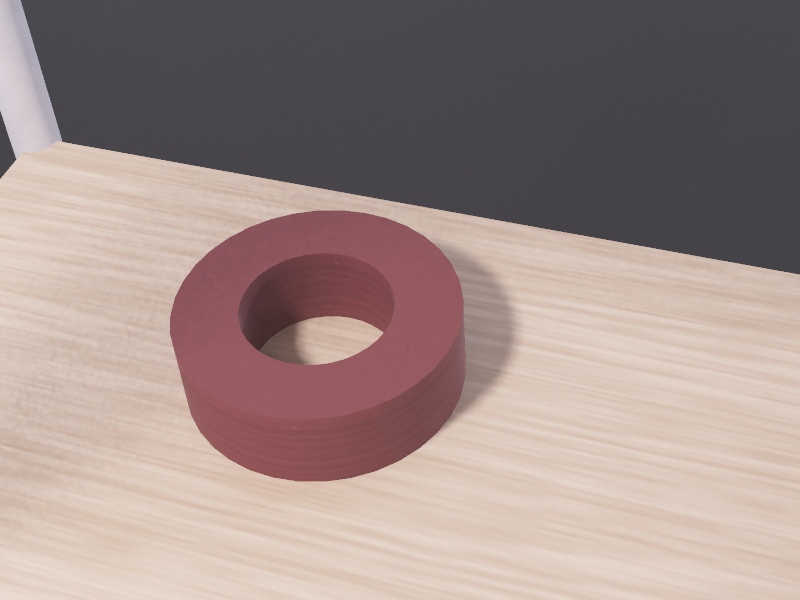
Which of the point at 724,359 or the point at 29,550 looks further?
the point at 724,359

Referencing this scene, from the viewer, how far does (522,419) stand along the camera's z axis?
0.909 feet

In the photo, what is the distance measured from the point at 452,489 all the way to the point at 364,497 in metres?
0.02

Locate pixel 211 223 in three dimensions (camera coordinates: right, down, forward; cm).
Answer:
(-4.5, -1.8, 32.6)

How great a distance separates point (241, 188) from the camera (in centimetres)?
33.5

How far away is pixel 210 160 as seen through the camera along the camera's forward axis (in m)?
0.85

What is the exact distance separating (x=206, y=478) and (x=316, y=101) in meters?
0.64

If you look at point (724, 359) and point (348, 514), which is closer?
point (348, 514)

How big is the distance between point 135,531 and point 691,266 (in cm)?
13.5

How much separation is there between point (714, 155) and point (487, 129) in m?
0.14

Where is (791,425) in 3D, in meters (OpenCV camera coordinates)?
(0.078, 0.025, 0.272)

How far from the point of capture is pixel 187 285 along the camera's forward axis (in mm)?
283

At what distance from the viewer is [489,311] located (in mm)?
299

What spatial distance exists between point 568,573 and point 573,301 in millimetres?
71

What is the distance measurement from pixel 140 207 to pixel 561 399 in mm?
118

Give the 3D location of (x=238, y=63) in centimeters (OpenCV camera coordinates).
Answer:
(-11.0, -16.1, 92.4)

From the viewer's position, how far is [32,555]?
0.26 metres

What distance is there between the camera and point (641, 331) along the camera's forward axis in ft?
0.96

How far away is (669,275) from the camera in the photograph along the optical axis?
0.30 metres

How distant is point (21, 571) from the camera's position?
25.8 cm
